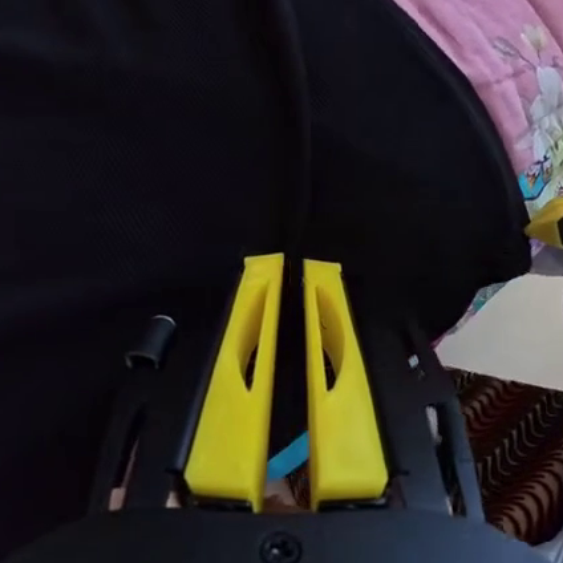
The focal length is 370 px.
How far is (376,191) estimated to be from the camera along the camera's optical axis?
0.756 ft

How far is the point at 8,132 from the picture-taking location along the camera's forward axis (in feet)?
0.580

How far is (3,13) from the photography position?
0.555 feet

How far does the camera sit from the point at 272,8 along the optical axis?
0.203 m

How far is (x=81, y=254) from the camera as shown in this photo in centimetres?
19.0

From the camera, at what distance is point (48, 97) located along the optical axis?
18.3cm

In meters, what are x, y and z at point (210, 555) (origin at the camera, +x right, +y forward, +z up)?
(-0.011, 0.048, -0.041)

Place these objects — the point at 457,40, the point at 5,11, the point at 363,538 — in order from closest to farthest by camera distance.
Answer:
the point at 363,538 → the point at 5,11 → the point at 457,40

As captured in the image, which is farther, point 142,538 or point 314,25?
point 314,25

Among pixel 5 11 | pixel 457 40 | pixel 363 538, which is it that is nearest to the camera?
pixel 363 538

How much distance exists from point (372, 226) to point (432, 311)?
8.1cm

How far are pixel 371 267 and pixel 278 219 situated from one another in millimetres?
69

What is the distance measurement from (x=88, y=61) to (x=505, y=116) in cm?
30.6

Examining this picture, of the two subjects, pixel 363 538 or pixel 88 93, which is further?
pixel 88 93

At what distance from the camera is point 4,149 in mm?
176

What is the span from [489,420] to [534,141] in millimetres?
365

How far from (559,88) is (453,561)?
1.334 ft

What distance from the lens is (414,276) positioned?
249mm

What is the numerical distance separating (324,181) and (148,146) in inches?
4.23

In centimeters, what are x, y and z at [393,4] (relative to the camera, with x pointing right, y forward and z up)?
(8.5, 23.2, 21.3)

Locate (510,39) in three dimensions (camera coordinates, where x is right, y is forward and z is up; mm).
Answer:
(207, 256, 218)

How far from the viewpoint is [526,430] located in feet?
1.243
